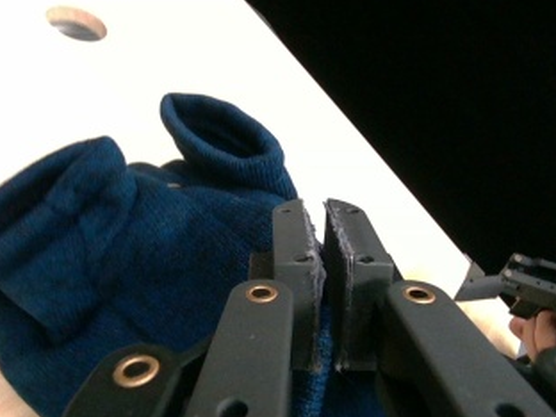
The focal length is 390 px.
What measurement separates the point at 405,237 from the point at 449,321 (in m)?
0.377

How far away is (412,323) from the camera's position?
0.213 ft

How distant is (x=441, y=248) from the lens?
0.451 m

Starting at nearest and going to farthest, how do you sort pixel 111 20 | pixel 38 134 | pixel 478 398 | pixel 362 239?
pixel 478 398 → pixel 362 239 → pixel 38 134 → pixel 111 20

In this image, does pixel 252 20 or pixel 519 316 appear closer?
pixel 519 316

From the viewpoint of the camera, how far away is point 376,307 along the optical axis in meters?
0.080

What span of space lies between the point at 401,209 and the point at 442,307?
398 millimetres

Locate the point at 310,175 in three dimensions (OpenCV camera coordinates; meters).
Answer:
(0.034, -0.034, 0.398)

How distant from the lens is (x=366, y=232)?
9.3cm

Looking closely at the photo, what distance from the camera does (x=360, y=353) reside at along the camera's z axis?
0.084 m

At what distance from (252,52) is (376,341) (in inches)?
17.40

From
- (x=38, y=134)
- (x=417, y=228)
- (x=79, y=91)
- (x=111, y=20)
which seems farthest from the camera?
(x=417, y=228)

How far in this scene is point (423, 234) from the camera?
1.468ft

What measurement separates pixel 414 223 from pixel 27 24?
42.1cm

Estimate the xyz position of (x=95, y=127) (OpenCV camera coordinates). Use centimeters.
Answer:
(-13.9, -6.2, 29.5)

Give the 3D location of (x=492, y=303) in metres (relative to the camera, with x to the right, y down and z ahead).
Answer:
(0.251, 0.111, 0.446)

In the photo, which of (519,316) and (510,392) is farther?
(519,316)

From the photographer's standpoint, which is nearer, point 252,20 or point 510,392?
point 510,392

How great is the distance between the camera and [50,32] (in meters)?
0.321

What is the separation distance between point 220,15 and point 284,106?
5.76 inches

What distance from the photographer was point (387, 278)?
80 mm

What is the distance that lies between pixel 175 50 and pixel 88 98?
0.401 feet

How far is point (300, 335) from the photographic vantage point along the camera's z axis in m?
0.083
